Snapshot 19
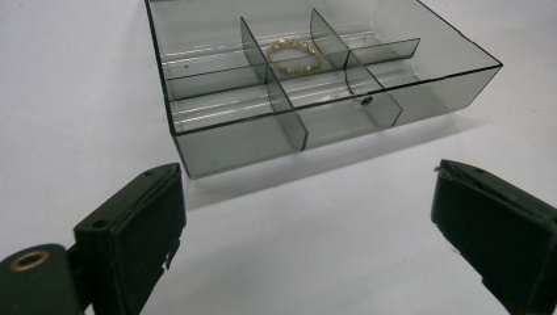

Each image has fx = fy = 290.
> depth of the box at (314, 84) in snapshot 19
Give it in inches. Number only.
7.9
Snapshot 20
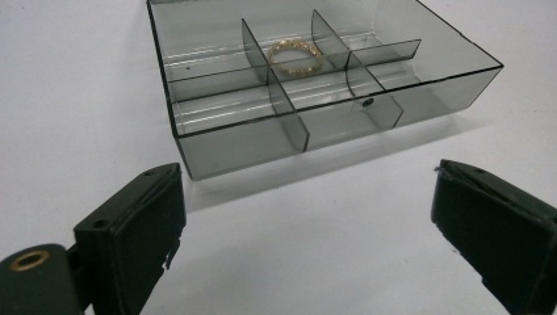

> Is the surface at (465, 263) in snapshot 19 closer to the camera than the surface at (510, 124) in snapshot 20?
yes
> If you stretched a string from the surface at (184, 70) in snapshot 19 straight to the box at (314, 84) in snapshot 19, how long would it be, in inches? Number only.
3.7
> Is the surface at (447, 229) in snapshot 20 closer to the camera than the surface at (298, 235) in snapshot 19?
yes
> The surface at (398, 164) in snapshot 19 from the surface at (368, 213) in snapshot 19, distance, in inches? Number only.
1.6
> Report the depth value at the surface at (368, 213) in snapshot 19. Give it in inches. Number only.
5.9
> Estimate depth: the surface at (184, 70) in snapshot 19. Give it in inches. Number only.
8.1
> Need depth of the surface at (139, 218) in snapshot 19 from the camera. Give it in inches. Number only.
2.6
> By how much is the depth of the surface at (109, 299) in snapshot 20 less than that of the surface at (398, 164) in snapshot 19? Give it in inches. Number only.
4.3
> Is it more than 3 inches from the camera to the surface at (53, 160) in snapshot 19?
yes
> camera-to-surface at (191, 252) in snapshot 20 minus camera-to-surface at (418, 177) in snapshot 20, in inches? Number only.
-1.3
